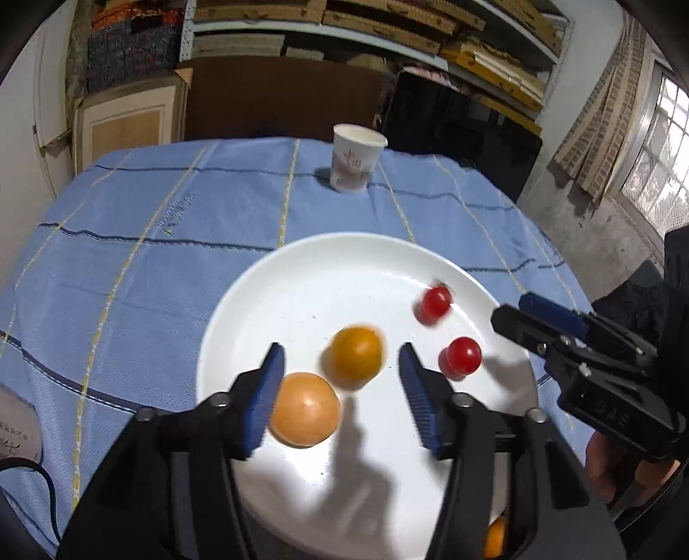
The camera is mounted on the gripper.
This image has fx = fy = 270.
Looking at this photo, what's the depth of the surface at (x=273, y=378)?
9.9 cm
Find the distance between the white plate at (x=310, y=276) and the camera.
21.1 cm
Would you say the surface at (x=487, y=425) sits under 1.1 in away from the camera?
No
